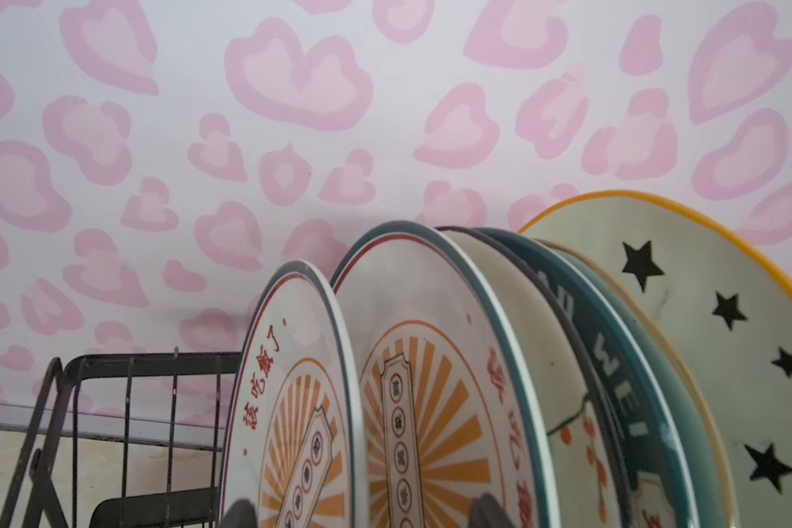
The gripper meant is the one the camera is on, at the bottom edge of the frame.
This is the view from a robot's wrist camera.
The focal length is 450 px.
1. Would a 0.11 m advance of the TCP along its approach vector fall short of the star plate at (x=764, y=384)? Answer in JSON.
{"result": false}
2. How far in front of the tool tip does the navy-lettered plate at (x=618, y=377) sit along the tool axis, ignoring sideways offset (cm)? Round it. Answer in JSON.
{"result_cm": 5}
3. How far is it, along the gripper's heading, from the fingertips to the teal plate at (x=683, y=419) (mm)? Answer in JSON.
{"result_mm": 32}
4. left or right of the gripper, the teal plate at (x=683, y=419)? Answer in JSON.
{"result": "right"}
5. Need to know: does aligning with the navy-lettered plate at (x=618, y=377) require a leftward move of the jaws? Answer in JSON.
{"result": false}
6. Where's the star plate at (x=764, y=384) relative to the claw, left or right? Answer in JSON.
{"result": "right"}
